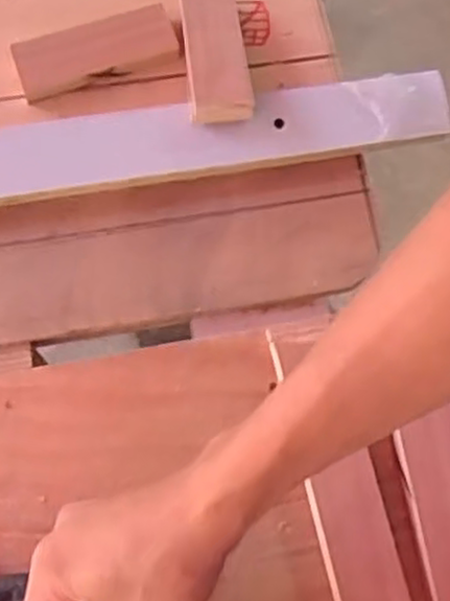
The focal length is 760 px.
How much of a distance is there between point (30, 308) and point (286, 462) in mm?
234

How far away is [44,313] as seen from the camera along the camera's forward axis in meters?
0.522

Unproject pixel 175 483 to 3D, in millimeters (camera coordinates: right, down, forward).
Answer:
(-25, 89, 390)

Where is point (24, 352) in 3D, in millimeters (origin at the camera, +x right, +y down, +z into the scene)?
(-137, 34, 522)

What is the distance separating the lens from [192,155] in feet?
1.782

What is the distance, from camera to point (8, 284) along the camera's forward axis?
52.4 cm

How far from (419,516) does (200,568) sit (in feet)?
0.615

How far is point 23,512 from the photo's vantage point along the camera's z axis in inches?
19.54

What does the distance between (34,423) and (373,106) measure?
0.328 meters

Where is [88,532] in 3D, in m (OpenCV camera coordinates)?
(-0.069, 0.114, 0.397)

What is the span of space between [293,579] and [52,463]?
169mm

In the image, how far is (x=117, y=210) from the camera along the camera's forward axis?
1.786ft

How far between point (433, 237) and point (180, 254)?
0.760 ft

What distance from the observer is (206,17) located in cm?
55.5

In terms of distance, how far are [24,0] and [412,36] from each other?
3.347 ft

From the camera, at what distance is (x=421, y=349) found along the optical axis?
344mm

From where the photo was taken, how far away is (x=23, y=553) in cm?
49.0

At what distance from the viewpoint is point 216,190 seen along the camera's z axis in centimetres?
55.7
